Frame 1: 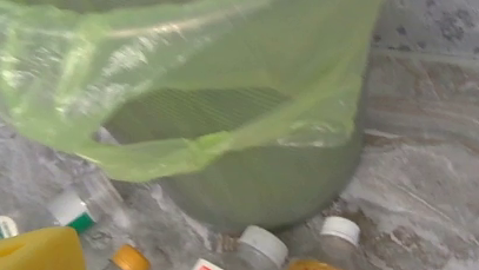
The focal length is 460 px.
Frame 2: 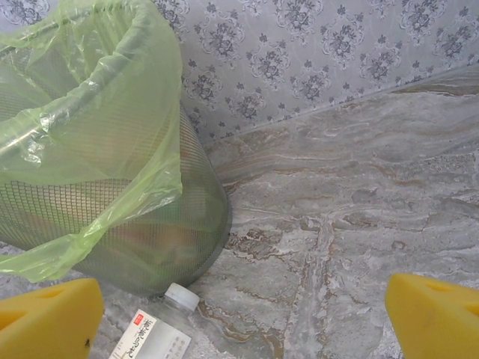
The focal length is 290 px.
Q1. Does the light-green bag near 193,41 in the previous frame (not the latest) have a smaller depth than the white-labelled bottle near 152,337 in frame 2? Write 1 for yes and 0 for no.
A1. 1

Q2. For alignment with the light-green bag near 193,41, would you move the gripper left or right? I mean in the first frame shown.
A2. Left.

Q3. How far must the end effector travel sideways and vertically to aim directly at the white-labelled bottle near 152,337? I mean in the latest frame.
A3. 9.6cm left and 21.9cm down.

